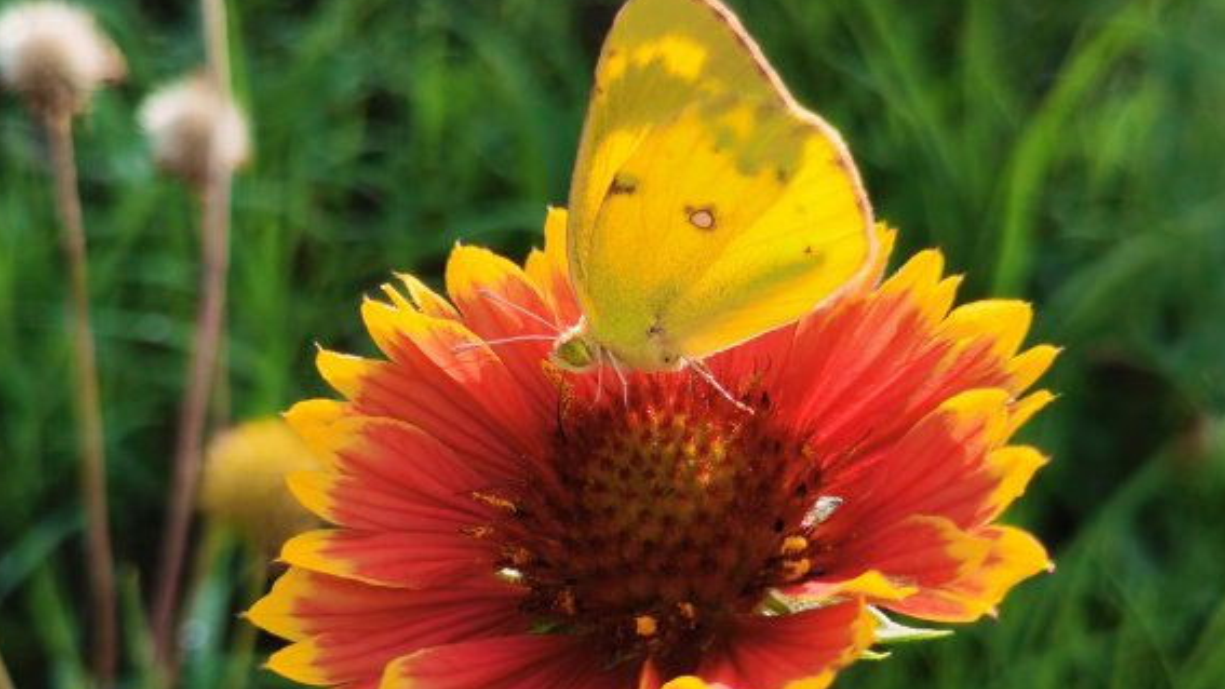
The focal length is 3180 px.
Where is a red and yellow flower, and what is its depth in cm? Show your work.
Pixel: (640, 536)
Edge pixels: (258, 614), (1042, 458)
Span in pixels = sqrt((1042 - 258)^2 + (614 - 458)^2) = 799 px
Real span: about 6.4 cm
Distance from the camera = focal length * real span / span in pixels = 3180 * 6.4 / 799 = 25.5 cm
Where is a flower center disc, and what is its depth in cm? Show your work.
Pixel: (657, 515)
Edge pixels: (506, 575), (813, 454)
Span in pixels = sqrt((813 - 506)^2 + (575 - 454)^2) = 330 px
Real span: about 2.7 cm
Distance from the camera = focal length * real span / span in pixels = 3180 * 2.7 / 330 = 26.0 cm
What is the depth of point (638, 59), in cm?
25.9
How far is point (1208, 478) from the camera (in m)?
0.43
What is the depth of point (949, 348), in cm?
25.1
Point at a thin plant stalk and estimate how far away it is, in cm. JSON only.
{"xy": [204, 305], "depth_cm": 32.7}
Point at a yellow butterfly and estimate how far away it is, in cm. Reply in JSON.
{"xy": [701, 193], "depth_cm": 26.8}
